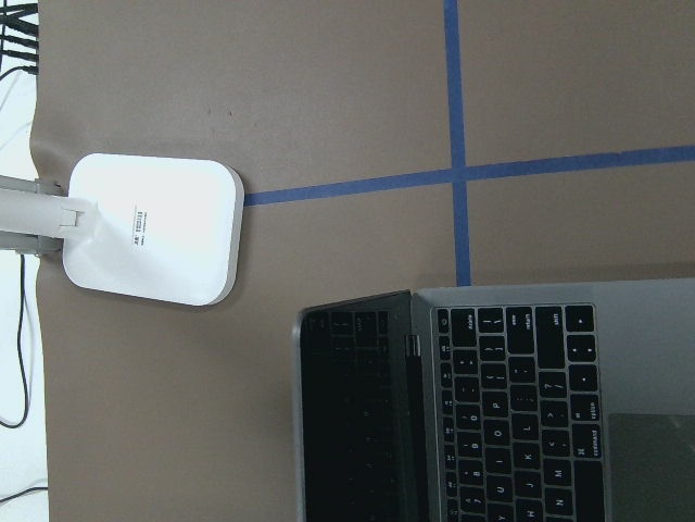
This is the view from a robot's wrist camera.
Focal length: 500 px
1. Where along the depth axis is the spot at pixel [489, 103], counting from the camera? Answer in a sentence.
It's 36.0 centimeters away.
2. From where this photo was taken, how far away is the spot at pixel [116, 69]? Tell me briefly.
Depth: 46.7 centimeters.
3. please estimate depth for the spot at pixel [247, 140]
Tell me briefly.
42.2 centimeters or so.
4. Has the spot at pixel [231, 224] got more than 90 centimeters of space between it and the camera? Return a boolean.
false
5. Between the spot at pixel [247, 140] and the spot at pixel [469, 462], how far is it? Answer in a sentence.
It comes to 30.4 centimeters.
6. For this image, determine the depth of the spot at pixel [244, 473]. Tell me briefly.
Estimated at 41.7 centimeters.
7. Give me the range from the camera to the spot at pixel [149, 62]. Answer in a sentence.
The spot at pixel [149, 62] sits about 45.5 centimeters away.
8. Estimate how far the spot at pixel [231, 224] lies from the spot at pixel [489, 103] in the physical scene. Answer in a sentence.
The distance is about 21.9 centimeters.
